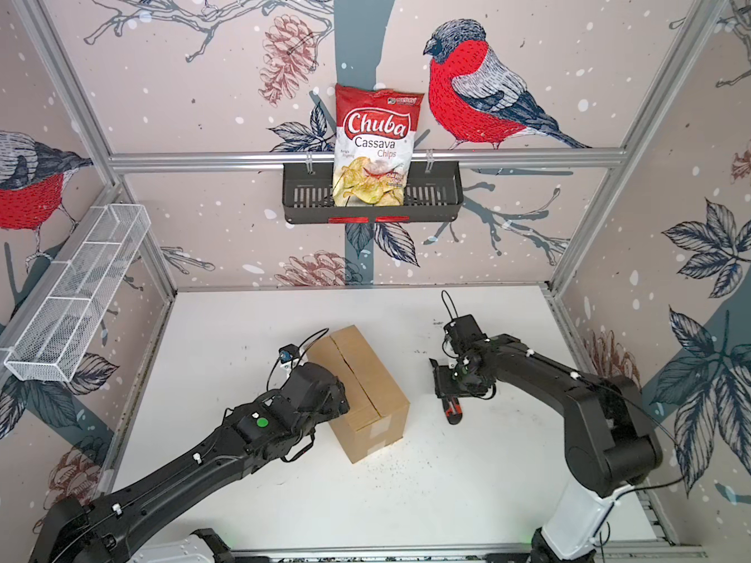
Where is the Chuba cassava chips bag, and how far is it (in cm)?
(362, 179), 89.0 cm
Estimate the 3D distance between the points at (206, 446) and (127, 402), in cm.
65.8
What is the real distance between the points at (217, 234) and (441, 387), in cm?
71.9
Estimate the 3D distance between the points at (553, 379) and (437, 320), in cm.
59.8
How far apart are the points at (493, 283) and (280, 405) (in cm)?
92.2
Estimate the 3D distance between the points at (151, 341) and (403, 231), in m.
0.795
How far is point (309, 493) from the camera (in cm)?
85.5
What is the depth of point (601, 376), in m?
1.069
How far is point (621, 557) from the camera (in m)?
0.780
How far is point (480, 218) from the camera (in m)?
1.113
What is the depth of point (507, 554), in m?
0.765
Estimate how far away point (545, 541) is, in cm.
65.8
